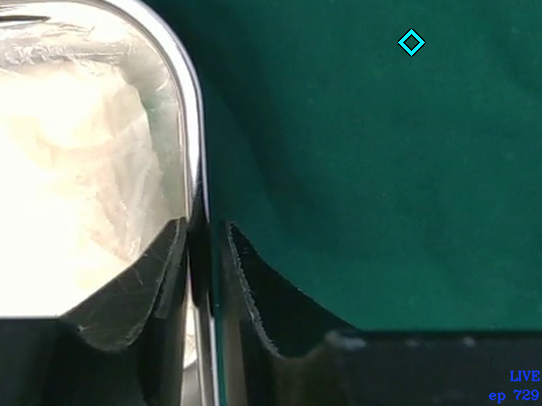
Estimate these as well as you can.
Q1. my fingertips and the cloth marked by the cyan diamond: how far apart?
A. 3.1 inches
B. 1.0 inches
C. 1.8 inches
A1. A. 3.1 inches

